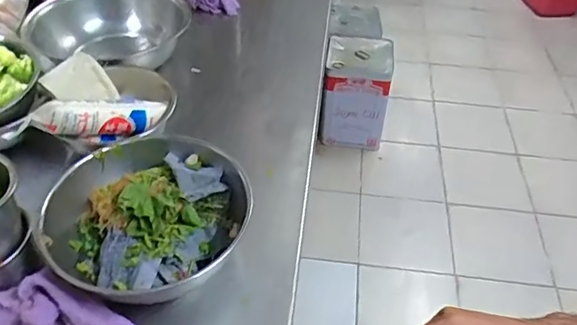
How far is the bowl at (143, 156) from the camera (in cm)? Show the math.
Edges: (38, 220), (250, 219)
True span ≈ 23.8 cm
Span in pixels = √((250 - 38)² + (220 - 219)²) = 212 px
Focal length ≈ 510 px
Distance = focal length · true span / span in pixels = 510 · 23.8 / 212 = 57.3 cm
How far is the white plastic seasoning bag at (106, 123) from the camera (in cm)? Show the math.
Edges: (30, 117), (162, 117)
True span ≈ 17.2 cm
Span in pixels = 162 - 30 = 132 px
Distance = focal length · true span / span in pixels = 510 · 17.2 / 132 = 66.5 cm
